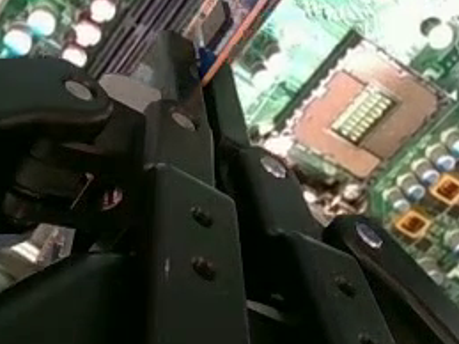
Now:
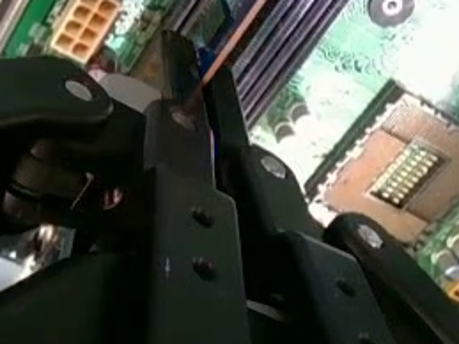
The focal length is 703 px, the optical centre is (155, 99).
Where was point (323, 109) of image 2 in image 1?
[293, 50]
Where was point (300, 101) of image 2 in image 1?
[274, 43]
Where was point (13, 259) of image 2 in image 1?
hidden
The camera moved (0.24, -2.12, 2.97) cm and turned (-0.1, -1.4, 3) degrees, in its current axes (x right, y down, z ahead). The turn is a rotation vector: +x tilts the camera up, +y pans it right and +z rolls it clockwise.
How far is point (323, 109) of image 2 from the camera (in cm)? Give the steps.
Match in image 1: (293, 50)
Lens distortion: small
With the camera's turn undone = (293, 50) rotated by (0.1, 1.4, -3) degrees = (308, 41)
Shift in y = 41 - 109 = -68 px
Pixels from centre = 41 - 99 = -58 px
Depth = (focal length * move down - pixels from centre * move ahead) / shift = (703 * (-2.12) - (-58) * 2.97) / (-68) = (-1490.36 - (-172.26)) / (-68) = -1318.1 / (-68) = 19.4 cm
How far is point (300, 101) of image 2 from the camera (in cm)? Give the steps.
Match in image 1: (274, 43)
Lens distortion: small
With the camera's turn undone = (274, 43) rotated by (0.1, 1.4, -3) degrees = (289, 35)
Shift in y = 35 - 101 = -66 px
Pixels from centre = 35 - 99 = -64 px
Depth = (focal length * move down - pixels from centre * move ahead) / shift = (703 * (-2.12) - (-64) * 2.97) / (-66) = (-1490.36 - (-190.08)) / (-66) = -1300.28 / (-66) = 19.7 cm
